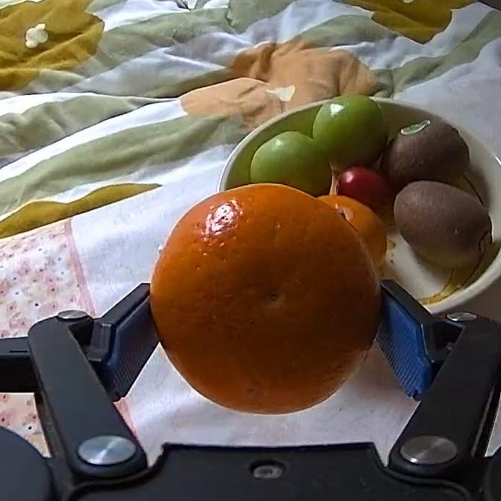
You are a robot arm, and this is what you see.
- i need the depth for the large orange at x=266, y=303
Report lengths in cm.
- 11.7cm
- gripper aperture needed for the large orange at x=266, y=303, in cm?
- 5.5cm
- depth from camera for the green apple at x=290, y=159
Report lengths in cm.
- 34.7cm
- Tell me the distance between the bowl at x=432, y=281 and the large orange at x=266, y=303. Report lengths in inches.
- 9.1in
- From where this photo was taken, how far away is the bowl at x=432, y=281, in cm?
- 32.1cm
